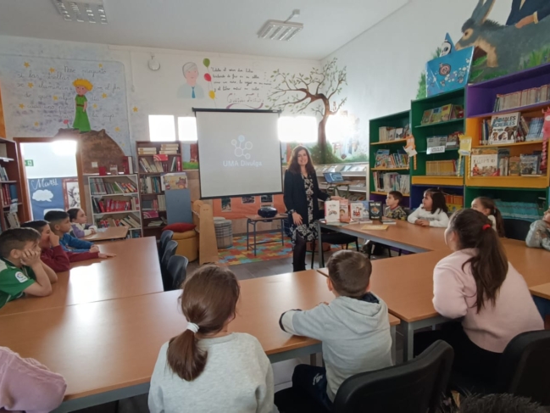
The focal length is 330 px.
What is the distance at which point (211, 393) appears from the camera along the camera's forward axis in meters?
0.91

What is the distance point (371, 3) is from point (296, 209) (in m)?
3.38

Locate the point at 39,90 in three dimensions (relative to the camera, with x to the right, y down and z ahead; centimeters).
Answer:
(-395, -194, 547)

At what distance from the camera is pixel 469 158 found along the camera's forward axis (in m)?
3.75

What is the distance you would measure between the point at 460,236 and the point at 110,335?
61.7 inches

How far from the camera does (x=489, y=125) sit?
3.66 metres

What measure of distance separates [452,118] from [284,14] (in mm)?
2852

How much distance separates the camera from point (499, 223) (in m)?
2.78

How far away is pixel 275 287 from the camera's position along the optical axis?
6.07 feet

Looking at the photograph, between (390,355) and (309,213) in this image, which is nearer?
(390,355)

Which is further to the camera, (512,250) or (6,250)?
(512,250)

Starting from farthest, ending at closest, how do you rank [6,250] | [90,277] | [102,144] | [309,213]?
[102,144] → [309,213] → [90,277] → [6,250]

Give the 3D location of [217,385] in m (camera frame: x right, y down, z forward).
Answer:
(-0.16, 0.49, 0.92)

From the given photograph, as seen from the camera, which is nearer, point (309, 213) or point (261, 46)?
point (309, 213)

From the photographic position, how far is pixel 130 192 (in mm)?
5927

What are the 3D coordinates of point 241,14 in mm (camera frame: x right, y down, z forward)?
(-499, -2853, 4974)

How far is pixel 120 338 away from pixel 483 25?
480cm

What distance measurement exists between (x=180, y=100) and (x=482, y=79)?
4843mm

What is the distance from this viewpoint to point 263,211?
5911 millimetres

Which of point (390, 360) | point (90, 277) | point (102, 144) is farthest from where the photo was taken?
point (102, 144)

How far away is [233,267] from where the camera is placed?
478cm

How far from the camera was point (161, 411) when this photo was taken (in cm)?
97

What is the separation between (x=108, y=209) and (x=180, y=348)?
18.6 ft
